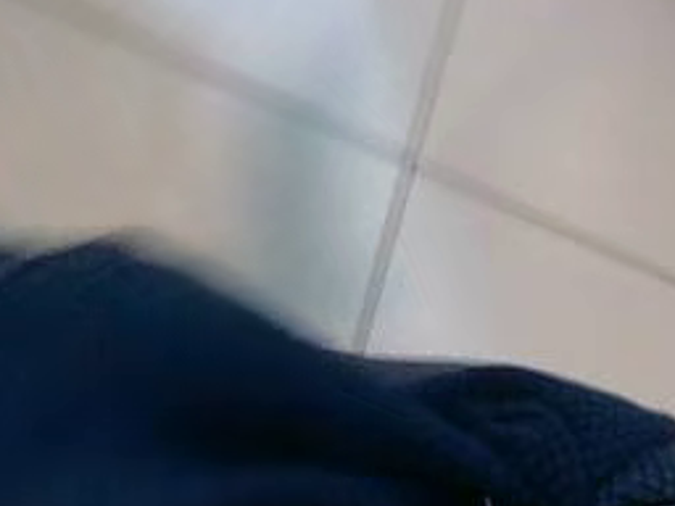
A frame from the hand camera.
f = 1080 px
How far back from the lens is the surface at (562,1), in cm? 99.1
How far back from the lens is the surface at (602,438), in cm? 9.1
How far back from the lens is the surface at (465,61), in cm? 93.2
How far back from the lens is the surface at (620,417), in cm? 9.3
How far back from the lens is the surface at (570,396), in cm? 9.6
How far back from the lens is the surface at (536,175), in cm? 90.7
